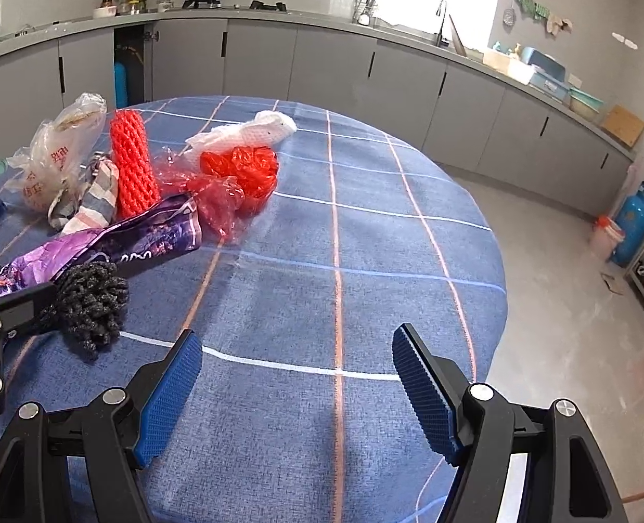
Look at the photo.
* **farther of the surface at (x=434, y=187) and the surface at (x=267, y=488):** the surface at (x=434, y=187)
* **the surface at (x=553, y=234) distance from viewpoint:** 1844 millimeters
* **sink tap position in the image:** (x=441, y=19)
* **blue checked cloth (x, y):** (x=350, y=271)
